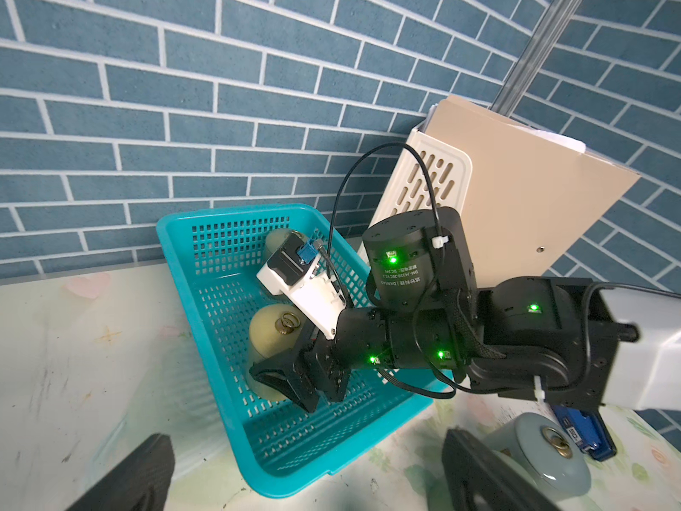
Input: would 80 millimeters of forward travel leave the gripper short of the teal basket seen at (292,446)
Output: Yes.
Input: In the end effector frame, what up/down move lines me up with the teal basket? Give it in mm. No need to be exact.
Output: 228 down
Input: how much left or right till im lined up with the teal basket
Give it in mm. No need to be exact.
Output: 18 left
